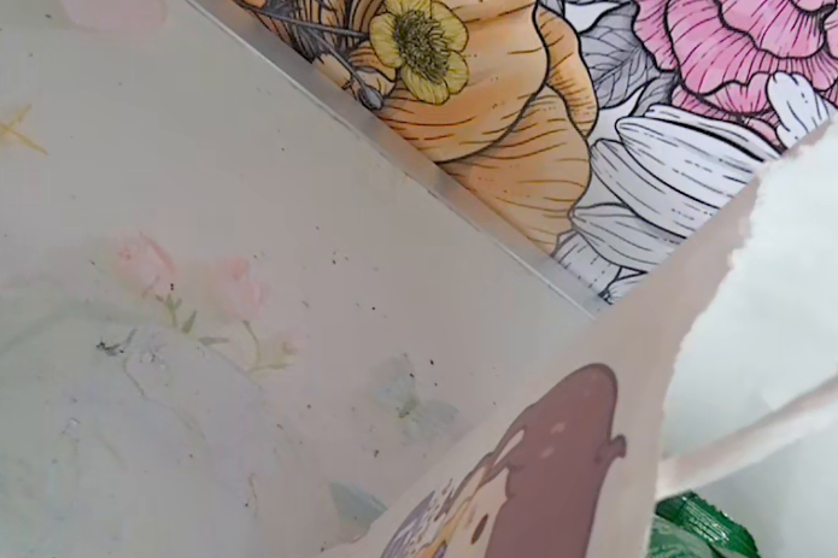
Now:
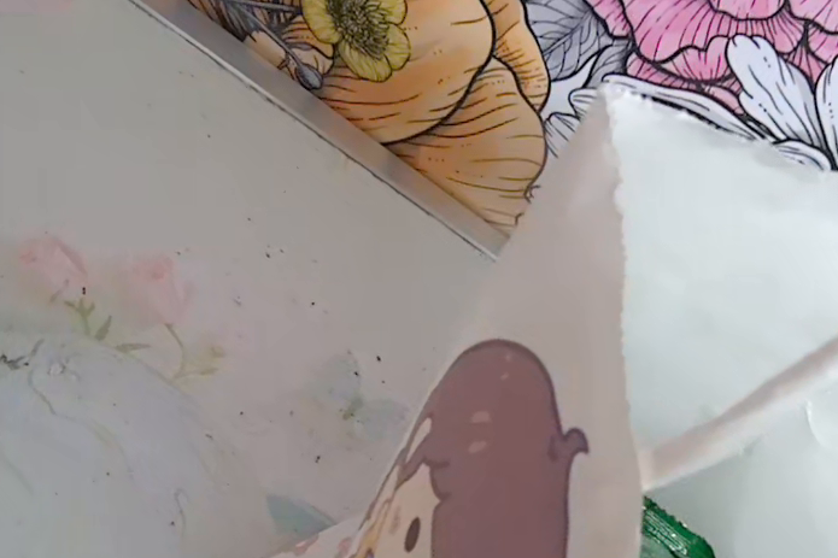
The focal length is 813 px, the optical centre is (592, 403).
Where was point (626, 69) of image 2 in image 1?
[671, 100]
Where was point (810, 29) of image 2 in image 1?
out of view
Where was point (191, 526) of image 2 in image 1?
[263, 508]
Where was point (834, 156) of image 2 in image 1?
out of view
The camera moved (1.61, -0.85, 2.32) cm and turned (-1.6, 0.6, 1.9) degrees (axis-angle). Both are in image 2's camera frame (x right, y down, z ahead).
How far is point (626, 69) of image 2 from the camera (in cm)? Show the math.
Match in image 1: (671, 100)
Lens distortion: small, but non-square pixels can throw off triangulation
Estimated depth ~ 42.1 cm
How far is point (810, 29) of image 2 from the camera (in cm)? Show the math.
Match in image 1: out of view, so can't triangulate
Estimated depth ~ 39.1 cm
